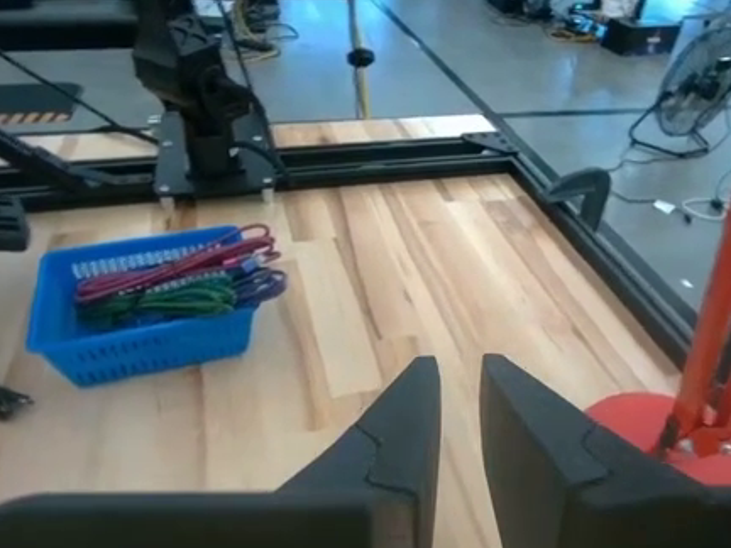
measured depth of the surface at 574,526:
0.06 m
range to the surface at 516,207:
0.65 m
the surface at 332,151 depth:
0.70 m
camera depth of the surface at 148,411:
0.41 m
